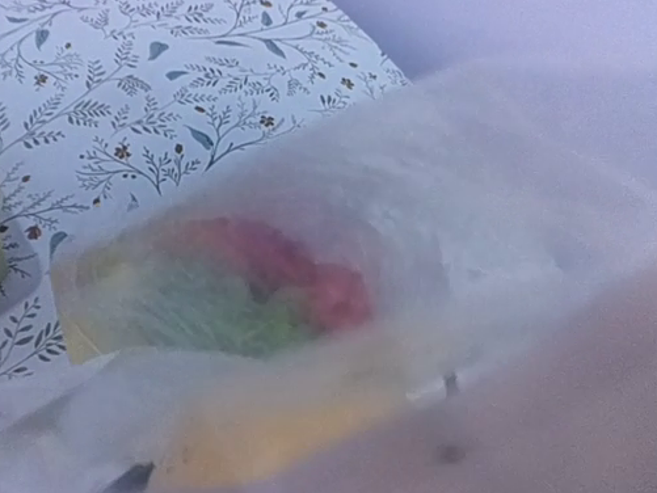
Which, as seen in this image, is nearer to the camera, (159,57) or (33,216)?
(33,216)

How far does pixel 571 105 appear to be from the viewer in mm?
454

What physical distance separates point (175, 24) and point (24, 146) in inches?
8.31

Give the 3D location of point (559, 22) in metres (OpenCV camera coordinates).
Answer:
(0.265, -0.258, 0.424)

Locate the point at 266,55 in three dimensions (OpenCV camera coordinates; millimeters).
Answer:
(-64, -203, 444)

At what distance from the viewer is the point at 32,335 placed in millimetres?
240

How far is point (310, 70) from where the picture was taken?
46.2 cm

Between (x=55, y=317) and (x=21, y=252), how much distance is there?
0.06 meters

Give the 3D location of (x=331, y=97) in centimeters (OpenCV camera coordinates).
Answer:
(0.3, -15.7, 45.6)

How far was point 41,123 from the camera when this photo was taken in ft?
0.99

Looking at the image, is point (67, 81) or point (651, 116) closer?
point (67, 81)

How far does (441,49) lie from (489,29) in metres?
0.08

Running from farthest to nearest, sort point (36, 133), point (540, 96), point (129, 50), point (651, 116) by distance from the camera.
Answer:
point (540, 96), point (651, 116), point (129, 50), point (36, 133)

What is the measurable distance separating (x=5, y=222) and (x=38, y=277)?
51mm

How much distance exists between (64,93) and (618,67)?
0.56 meters

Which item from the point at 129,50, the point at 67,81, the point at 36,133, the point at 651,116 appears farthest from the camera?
the point at 651,116

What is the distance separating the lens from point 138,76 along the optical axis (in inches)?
14.27

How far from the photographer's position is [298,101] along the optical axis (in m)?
0.43

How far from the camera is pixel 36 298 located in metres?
0.25

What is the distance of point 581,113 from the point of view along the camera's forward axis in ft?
1.47

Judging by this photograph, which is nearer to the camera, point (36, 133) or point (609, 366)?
point (36, 133)

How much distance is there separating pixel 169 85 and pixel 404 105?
26.2cm

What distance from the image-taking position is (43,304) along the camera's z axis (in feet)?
0.83
